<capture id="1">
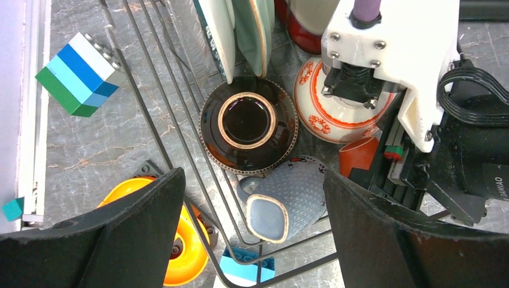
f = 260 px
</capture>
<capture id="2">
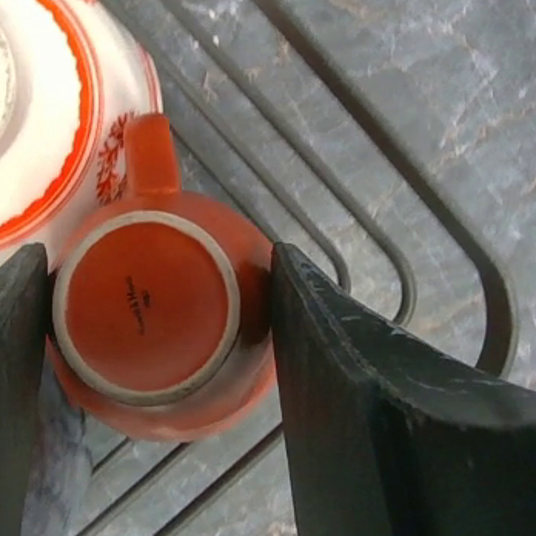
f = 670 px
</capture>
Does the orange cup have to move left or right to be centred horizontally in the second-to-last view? left
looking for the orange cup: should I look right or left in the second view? left
